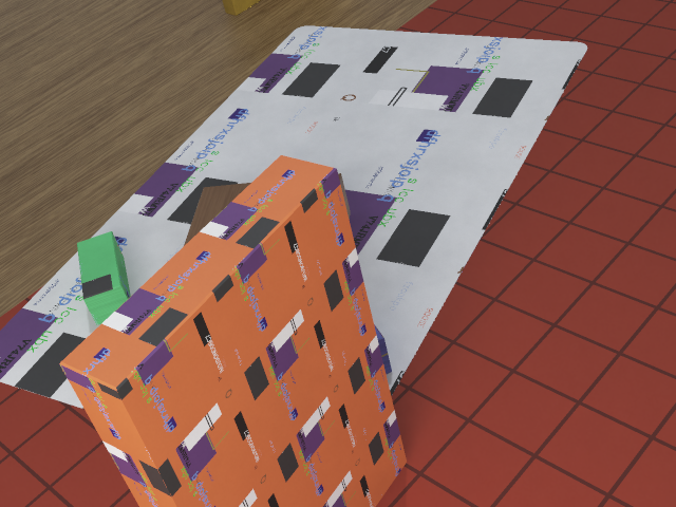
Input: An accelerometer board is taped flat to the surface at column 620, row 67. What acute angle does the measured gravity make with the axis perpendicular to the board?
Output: 0°.
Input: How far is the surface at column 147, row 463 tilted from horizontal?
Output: 90°.
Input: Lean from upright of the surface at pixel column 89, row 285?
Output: 90°.
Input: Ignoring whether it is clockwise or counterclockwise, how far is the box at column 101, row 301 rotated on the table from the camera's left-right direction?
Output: 73°.
